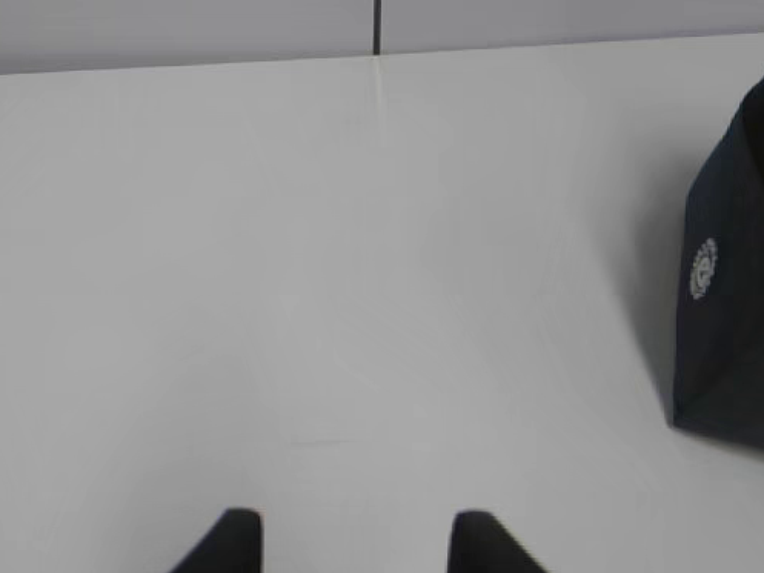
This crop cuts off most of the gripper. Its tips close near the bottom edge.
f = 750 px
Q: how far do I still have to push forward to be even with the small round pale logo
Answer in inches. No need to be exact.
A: 12
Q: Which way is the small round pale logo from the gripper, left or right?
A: right
